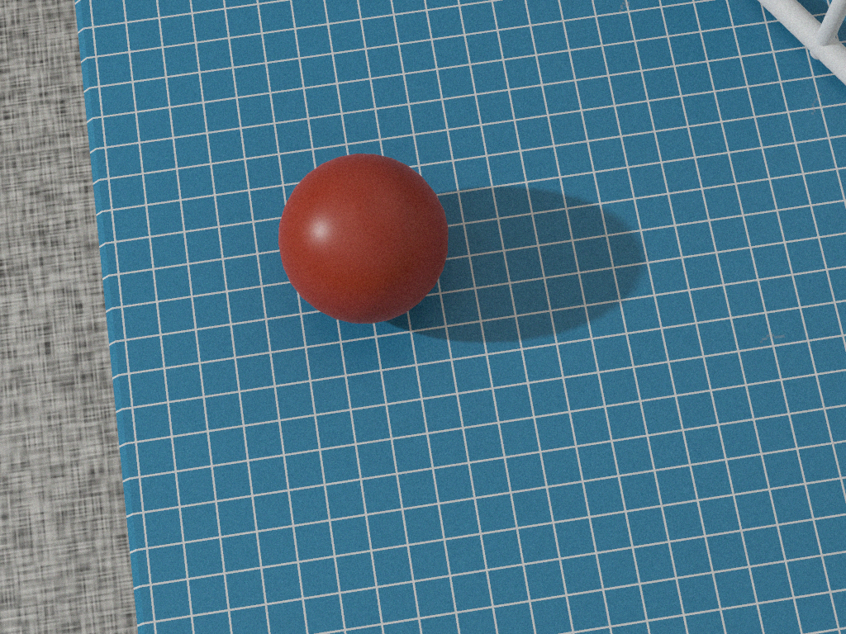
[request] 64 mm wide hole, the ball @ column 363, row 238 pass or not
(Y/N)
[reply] Y
